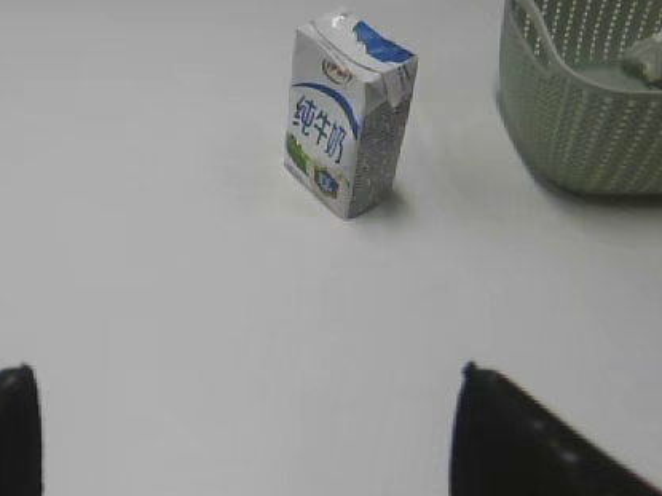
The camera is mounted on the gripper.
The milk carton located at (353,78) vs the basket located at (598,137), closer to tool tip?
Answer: The milk carton
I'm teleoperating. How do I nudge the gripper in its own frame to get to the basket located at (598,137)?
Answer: 20.4 cm right; 4.1 cm down; 33.7 cm forward
